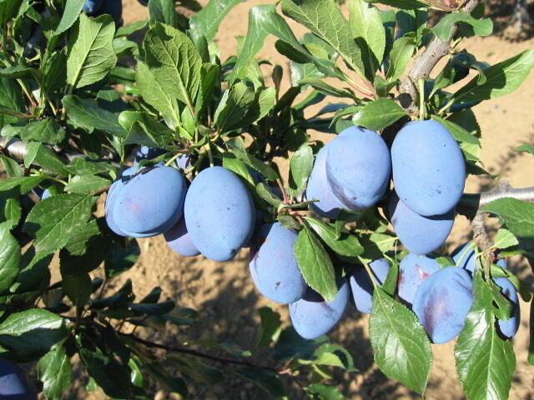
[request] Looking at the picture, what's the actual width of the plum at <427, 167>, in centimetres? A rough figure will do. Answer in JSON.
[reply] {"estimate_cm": 3}
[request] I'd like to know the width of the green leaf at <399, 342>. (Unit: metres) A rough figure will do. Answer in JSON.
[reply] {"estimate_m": 0.03}
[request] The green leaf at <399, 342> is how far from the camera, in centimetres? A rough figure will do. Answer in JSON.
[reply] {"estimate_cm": 39}
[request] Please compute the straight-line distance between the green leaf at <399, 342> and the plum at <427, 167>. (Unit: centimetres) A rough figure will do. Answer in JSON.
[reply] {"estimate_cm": 10}
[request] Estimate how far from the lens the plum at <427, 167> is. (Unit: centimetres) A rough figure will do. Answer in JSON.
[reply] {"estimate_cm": 35}
